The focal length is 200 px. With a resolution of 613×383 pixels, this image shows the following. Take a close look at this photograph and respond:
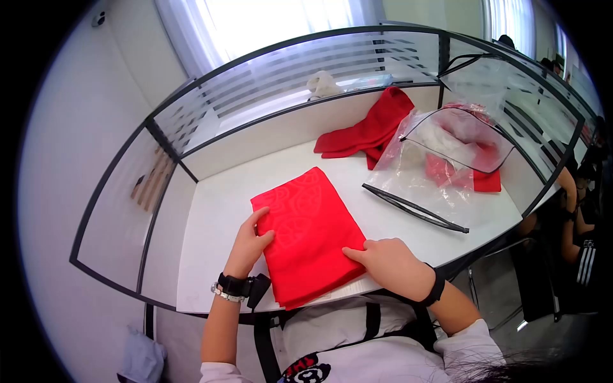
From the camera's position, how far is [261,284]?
33.4 centimetres

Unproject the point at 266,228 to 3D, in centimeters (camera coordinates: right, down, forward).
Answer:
(-11.1, 5.0, 41.4)

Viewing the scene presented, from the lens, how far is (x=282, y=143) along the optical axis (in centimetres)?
78.2

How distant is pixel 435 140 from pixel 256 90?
0.509m

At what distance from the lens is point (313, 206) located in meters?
0.444

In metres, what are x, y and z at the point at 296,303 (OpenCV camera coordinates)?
(-0.041, 0.192, 0.348)

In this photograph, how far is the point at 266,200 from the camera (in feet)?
1.548

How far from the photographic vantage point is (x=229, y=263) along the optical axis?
0.318 metres

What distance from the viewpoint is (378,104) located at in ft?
1.725

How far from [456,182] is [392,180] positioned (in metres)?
0.164

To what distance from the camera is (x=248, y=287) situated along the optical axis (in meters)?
0.325

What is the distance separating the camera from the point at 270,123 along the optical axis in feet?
2.445

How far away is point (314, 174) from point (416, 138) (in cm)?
27.8

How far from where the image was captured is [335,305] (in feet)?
1.364

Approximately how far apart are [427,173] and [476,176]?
0.135 metres

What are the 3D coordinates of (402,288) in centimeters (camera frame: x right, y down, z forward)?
(12.1, 11.9, 24.3)
